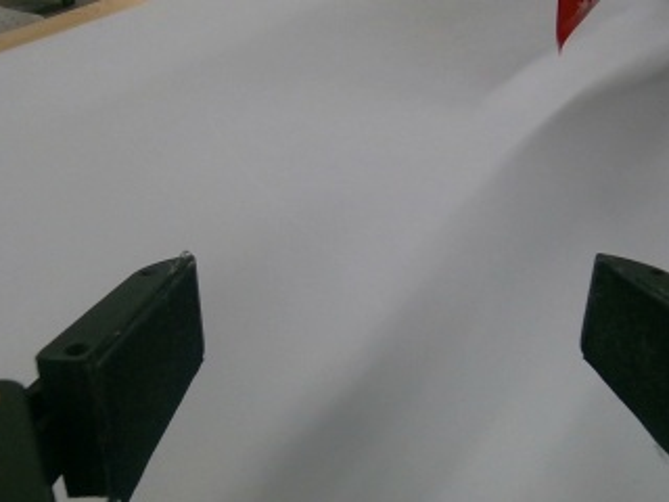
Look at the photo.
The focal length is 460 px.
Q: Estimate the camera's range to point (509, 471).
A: 14.1 cm
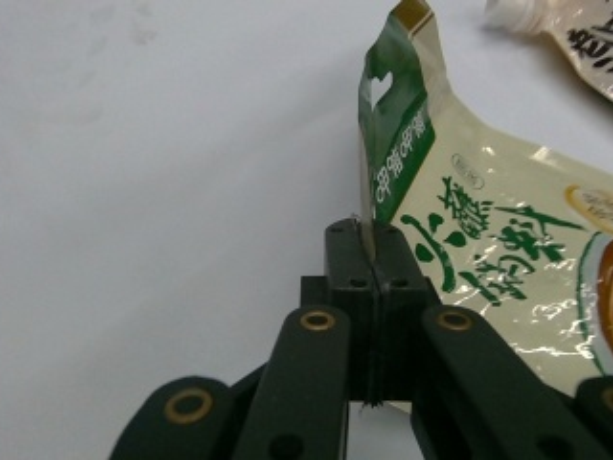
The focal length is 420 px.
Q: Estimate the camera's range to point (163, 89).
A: 19.4 cm
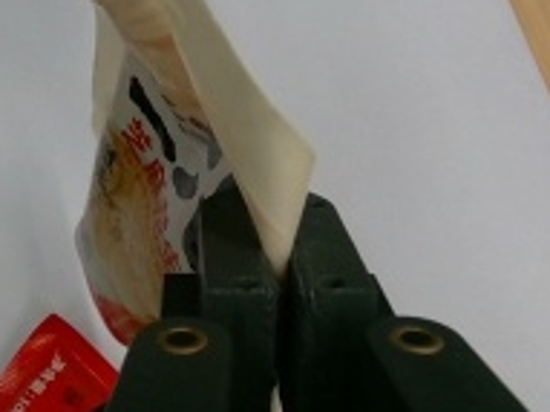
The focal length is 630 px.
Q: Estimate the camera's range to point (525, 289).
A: 39.3 cm
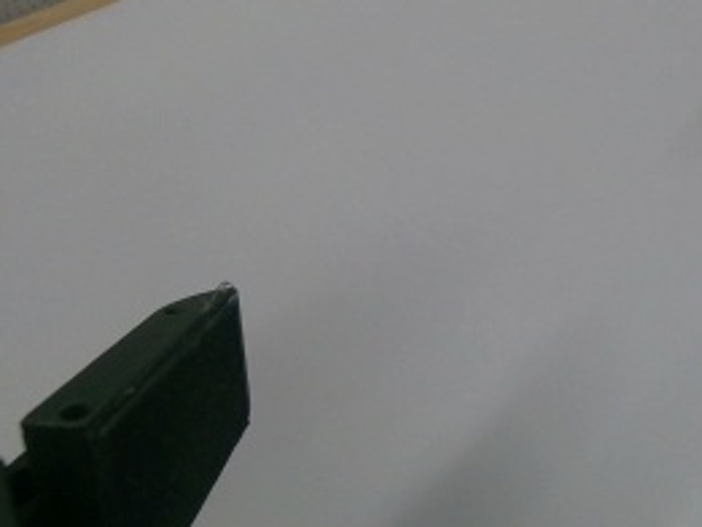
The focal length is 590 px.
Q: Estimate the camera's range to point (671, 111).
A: 22.9 cm
